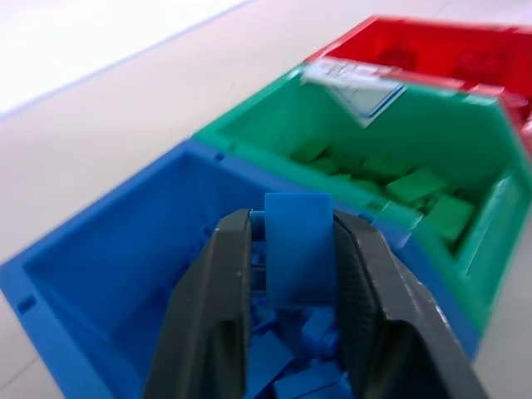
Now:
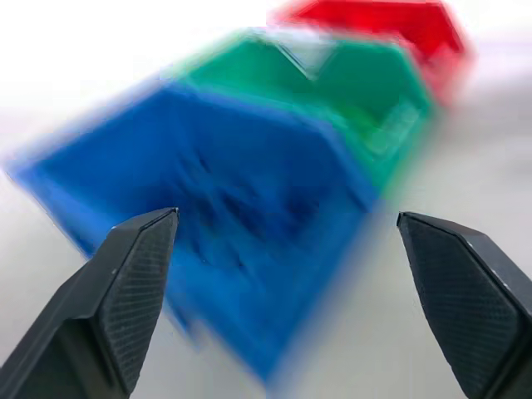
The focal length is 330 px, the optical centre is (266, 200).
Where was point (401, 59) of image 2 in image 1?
[492, 112]
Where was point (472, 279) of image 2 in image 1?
on the gripper
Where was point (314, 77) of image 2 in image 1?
[371, 123]
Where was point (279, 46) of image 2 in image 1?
[329, 85]
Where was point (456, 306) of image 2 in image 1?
on the gripper
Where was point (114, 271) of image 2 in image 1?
on the gripper
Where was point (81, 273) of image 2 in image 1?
on the gripper
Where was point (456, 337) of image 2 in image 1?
on the gripper
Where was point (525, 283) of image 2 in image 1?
on the gripper
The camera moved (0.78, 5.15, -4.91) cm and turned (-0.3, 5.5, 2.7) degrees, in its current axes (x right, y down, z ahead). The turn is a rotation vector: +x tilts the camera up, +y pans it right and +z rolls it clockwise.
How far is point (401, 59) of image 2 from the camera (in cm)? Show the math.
In image 1: (492, 112)
Lens distortion: small
Without the rotation = (492, 112) rotated by (0.3, -5.5, -2.7) degrees = (444, 106)
Disparity in y = 106 − 59 = 47 px
Pixels from centre = 106 − 200 = -94 px
Depth = (focal length × move down − pixels from centre × move ahead) / disparity = (330 × 5.15 − (-94) × (-4.91)) / 47 = (1699.5 − 461.54) / 47 = 1237.96 / 47 = 26.3 cm
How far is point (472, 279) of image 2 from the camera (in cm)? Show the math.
In image 1: it moves with the camera, so can't triangulate
Depth ≈ 6.7 cm
